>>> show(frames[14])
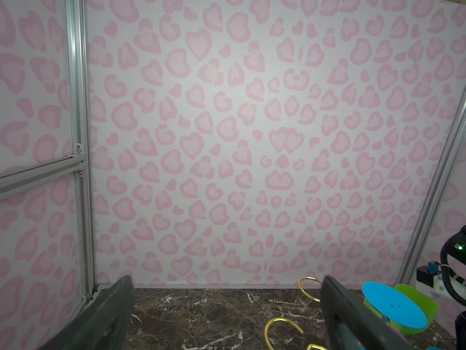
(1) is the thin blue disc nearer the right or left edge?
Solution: Right.
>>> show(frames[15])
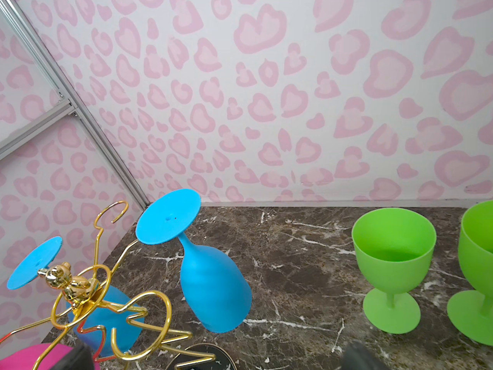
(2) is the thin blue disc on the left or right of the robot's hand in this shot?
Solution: Left.
